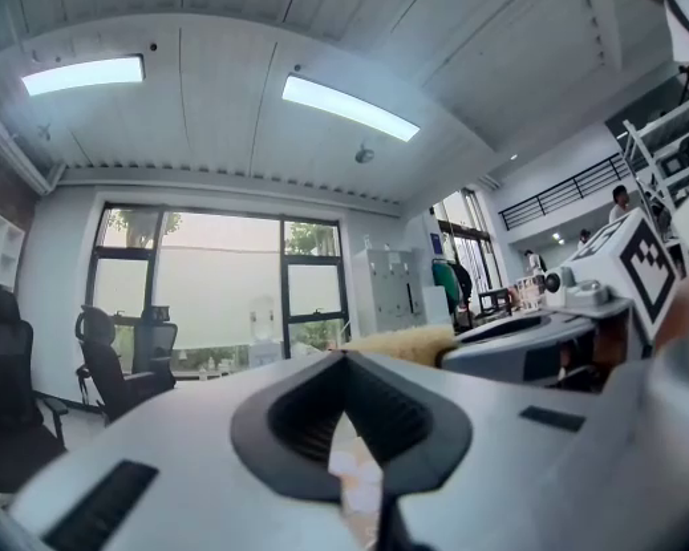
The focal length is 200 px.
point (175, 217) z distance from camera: 2138 millimetres
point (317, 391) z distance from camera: 88 millimetres
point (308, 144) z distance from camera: 1908 millimetres
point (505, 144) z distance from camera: 1785 millimetres
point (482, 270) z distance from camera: 4151 millimetres
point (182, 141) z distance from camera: 1478 millimetres
